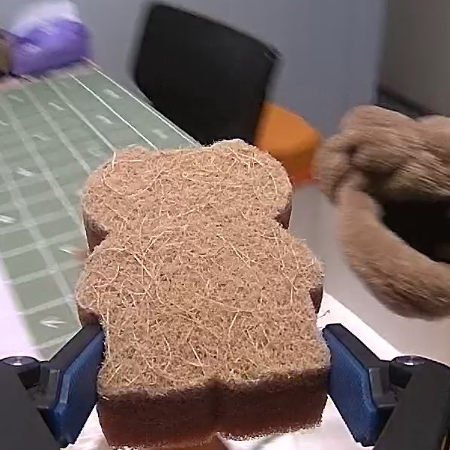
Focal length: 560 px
Query: Moving your eyes upward from the bottom of the picture, which do you hit first: the teddy bear @ (418,154) or the brown bear-shaped scouring sponge @ (202,281)?
Result: the brown bear-shaped scouring sponge
Query: If you covered the right half of this photo with your hand, would most of the teddy bear @ (418,154) still be visible?
Result: no
Query: In a per-half count of items, which half's total, right or left, does the teddy bear @ (418,154) add to?
Result: right
